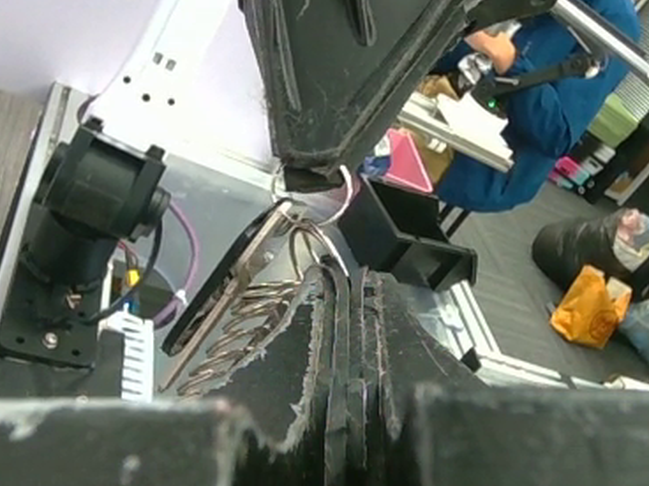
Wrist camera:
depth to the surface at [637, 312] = 3.22 meters
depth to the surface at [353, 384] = 0.09 meters
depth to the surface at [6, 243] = 0.59 meters
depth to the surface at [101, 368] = 0.54 meters
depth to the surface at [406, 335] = 0.10 meters
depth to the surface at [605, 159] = 4.42 meters
